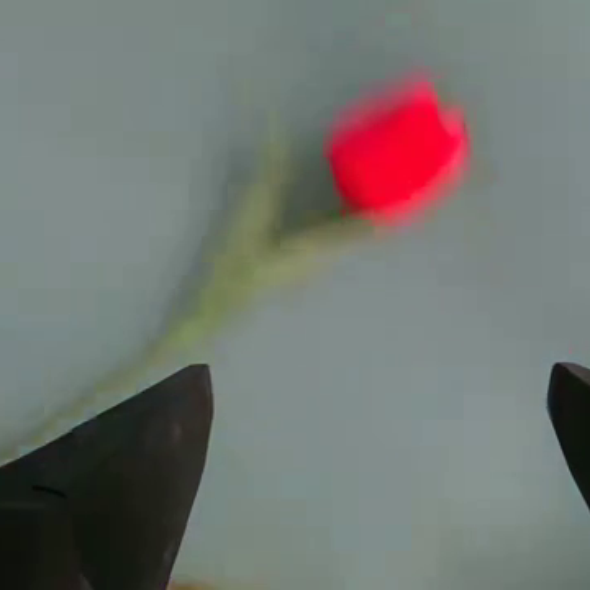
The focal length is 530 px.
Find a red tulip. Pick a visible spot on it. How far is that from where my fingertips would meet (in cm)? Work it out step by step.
Where the fingertips would meet: at (394, 386), depth ≈ 10.9 cm
Red tulip: at (395, 148), depth ≈ 17.0 cm
Ahead = object depth - fingertip depth = 17.0 - 10.9 = 6.1 cm
Right of the fingertips ≈ 0.6 cm
Down from the fingertips ≈ -6.6 cm
Distance = sqrt(ahead^2 + right^2 + down^2) = sqrt(6.1^2 + 0.6^2 + (-6.6)^2) = 9.0 cm
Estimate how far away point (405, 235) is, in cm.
20.4
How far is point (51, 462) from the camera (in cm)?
6.4
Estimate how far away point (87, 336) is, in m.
0.223
